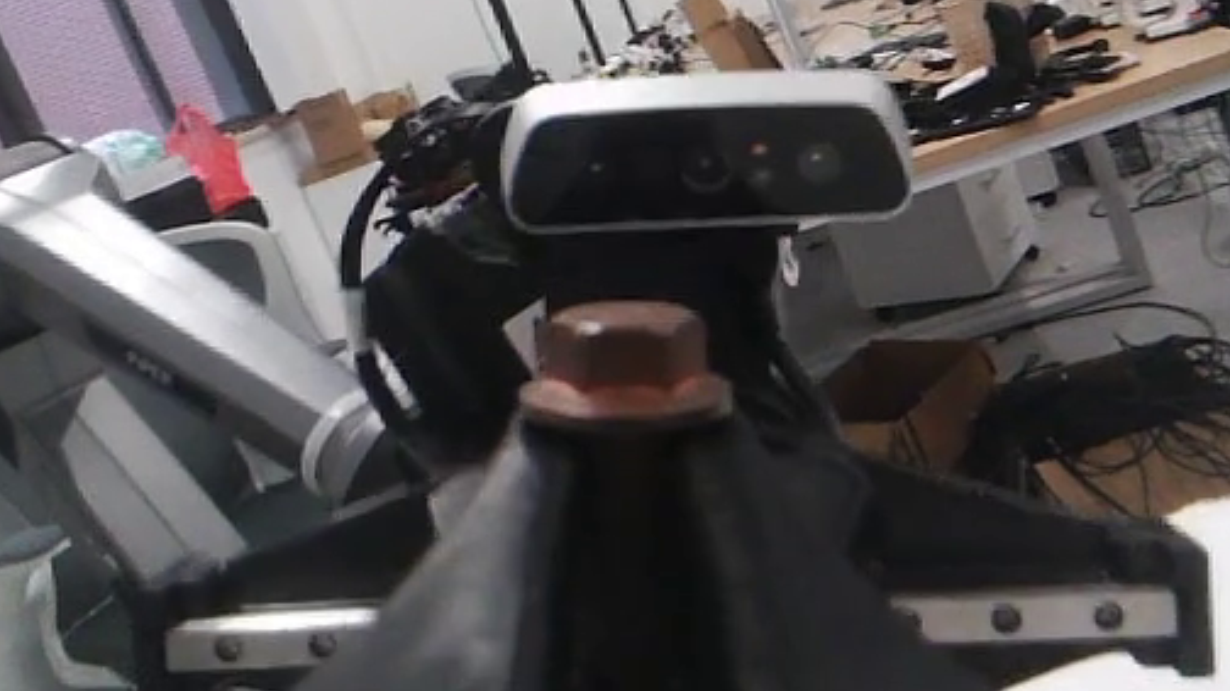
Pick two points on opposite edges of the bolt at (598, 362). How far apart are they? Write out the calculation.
Physical span ≈ 1.6 cm
Edges: (539, 364), (707, 359)
Apparent span = √((707 - 539)² + (364 - 359)²) = 168 px
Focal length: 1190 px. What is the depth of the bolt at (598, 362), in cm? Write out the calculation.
Distance from the camera = focal length × physical span / apparent span = 1190 × 1.6 / 168 = 11.3 cm
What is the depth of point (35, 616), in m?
2.066
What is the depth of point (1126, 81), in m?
1.668
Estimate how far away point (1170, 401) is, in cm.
186.1
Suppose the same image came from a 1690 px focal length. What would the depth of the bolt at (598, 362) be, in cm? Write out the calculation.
Distance from the camera = focal length × physical span / apparent span = 1690 × 1.6 / 168 = 16.1 cm
